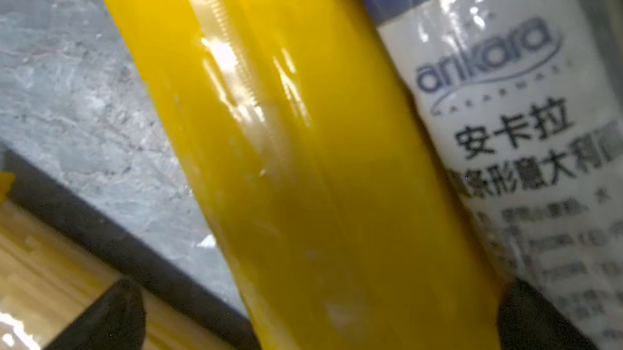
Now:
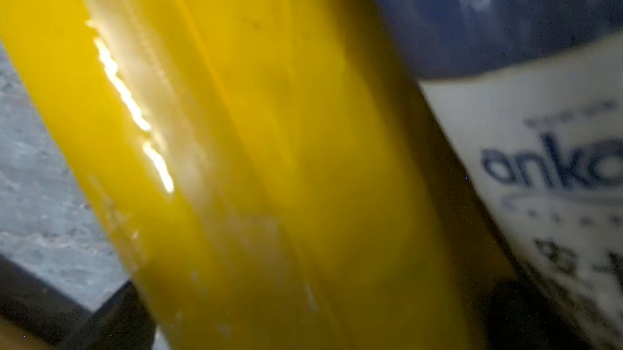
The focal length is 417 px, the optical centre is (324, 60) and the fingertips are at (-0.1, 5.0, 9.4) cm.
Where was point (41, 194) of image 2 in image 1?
[105, 140]
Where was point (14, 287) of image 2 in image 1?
[78, 219]
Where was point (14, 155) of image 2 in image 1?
[87, 108]
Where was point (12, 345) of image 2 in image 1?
[80, 256]
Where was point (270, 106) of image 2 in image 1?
[282, 27]
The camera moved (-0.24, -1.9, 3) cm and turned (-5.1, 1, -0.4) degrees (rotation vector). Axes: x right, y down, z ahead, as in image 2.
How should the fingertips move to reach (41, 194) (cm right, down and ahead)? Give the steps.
Match in image 1: (105, 140)
Lens distortion: small
With the camera's turn undone = (105, 140) rotated by (5.1, -1, 0.4) degrees = (98, 101)
Parallax in y = 101 − 194 = -93 px
Pixels from centre = 101 − 60 = 41 px
Depth = (focal length × move down − pixels from centre × move ahead) / parallax = (417 × (-1.9) − 41 × 3) / (-93) = (-792.3 − 123) / (-93) = -915.3 / (-93) = 9.8 cm
Right of the camera ≈ -6.6 cm
Down from the camera ≈ 3.0 cm
Offset = (right, down, depth) − fingertips = (-6.6, 3.0, 9.8) − (-0.1, 5.0, 9.4) = (-6.5, -2.0, 0.4) cm
Is that point where the fingertips would close? no
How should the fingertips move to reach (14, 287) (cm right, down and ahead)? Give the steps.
Match in image 1: (78, 219)
Lens distortion: small
With the camera's turn undone = (78, 219) rotated by (5.1, -1, 0.4) degrees = (74, 177)
Parallax in y = 177 − 287 = -110 px
Pixels from centre = 177 − 60 = 117 px
Depth = (focal length × move down − pixels from centre × move ahead) / parallax = (417 × (-1.9) − 117 × 3) / (-110) = (-792.3 − 351) / (-110) = -1143.3 / (-110) = 10.4 cm
Right of the camera ≈ -7.7 cm
Down from the camera ≈ 5.3 cm
Offset = (right, down, depth) − fingertips = (-7.7, 5.3, 10.4) − (-0.1, 5.0, 9.4) = (-7.6, 0.3, 1.0) cm
Is that point where the fingertips would close? no
